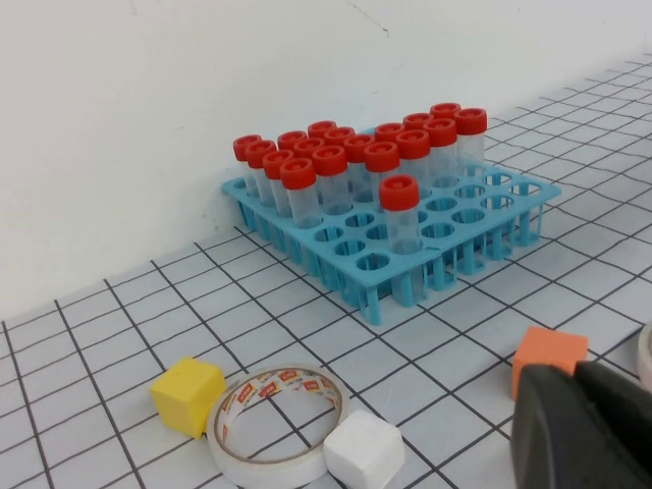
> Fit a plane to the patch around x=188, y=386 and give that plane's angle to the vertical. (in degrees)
87°
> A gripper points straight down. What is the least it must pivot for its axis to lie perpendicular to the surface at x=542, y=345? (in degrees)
3°
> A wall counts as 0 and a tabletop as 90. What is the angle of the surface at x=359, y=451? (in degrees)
88°
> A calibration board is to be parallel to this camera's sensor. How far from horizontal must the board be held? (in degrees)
62°
